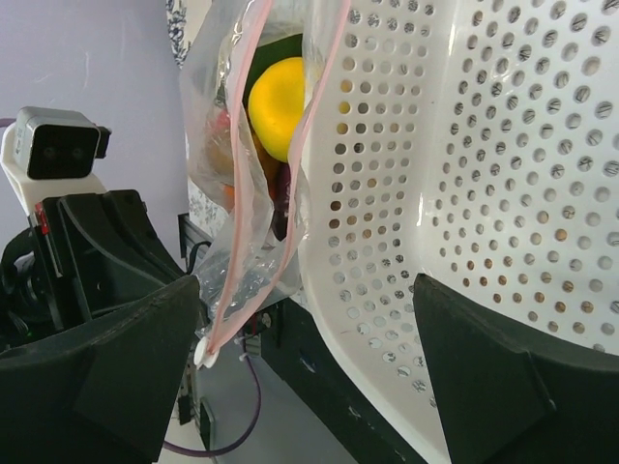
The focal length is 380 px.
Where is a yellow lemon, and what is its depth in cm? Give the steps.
Position in the image: (276, 97)
Endpoints: (276, 63), (276, 159)
Size in the image = 159 - 63 = 96 px
Physical size ~ 6.7 cm
Distance from the camera = focal length * physical size / size in the image = 380 * 6.7 / 96 = 26.5 cm
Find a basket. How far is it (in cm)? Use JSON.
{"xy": [462, 163], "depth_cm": 23.2}
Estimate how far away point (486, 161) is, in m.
0.21
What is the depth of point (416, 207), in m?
0.26
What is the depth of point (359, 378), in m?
0.21
